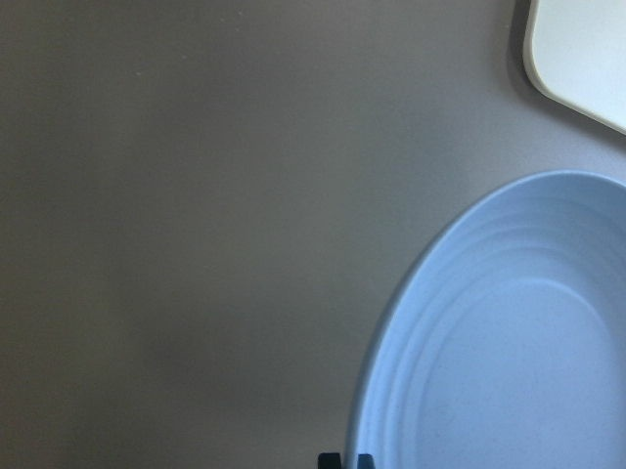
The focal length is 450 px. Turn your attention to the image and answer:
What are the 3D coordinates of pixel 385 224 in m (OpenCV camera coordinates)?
(0.048, -0.009, 0.304)

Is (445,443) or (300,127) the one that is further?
(300,127)

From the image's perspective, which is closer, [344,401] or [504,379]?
[504,379]

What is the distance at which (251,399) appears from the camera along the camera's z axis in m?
0.268

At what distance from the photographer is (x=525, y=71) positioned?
351mm

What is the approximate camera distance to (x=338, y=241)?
0.289 m

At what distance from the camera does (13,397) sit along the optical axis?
21.8 centimetres

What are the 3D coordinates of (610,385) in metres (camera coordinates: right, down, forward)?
(0.146, 0.073, 0.223)

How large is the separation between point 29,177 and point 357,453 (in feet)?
0.641

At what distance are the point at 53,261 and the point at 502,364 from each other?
0.218 m

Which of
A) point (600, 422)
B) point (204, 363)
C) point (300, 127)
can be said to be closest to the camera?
point (600, 422)

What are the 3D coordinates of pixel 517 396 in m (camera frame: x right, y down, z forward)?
(0.091, 0.071, 0.202)

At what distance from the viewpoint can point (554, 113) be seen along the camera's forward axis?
1.194 feet

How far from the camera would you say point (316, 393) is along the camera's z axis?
0.285 meters

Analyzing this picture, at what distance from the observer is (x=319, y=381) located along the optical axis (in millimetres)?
285

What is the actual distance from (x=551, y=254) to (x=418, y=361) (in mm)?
85

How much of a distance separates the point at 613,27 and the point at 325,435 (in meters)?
0.401

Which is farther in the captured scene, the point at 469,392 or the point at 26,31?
the point at 26,31

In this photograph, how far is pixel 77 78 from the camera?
228 mm

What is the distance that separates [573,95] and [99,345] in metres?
0.382

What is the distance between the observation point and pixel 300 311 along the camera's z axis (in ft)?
0.917

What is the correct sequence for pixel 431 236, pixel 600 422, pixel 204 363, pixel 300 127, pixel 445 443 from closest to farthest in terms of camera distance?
pixel 445 443, pixel 600 422, pixel 204 363, pixel 300 127, pixel 431 236

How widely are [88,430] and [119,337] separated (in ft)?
0.160
